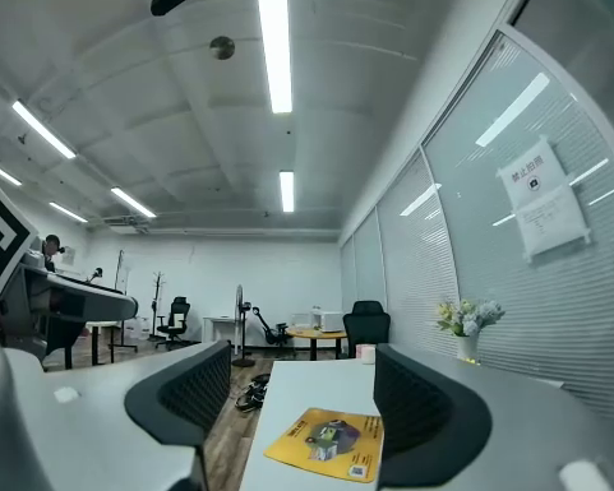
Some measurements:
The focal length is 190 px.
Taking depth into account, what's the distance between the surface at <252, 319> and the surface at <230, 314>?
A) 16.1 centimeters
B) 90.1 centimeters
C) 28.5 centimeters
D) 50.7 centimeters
D) 50.7 centimeters
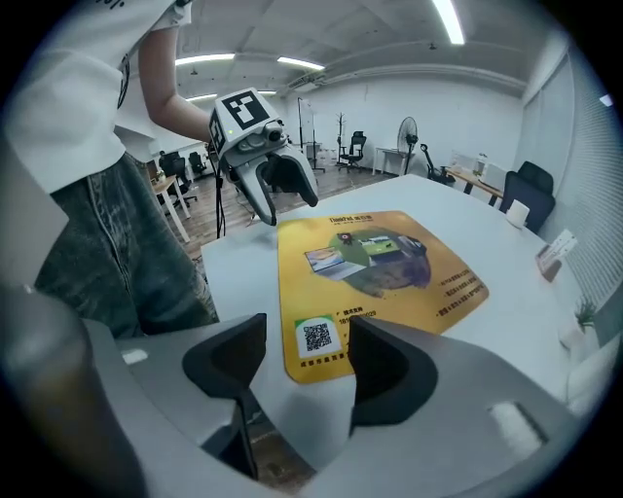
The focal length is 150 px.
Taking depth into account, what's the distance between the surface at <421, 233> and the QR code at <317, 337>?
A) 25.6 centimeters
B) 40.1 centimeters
A) 25.6 centimeters
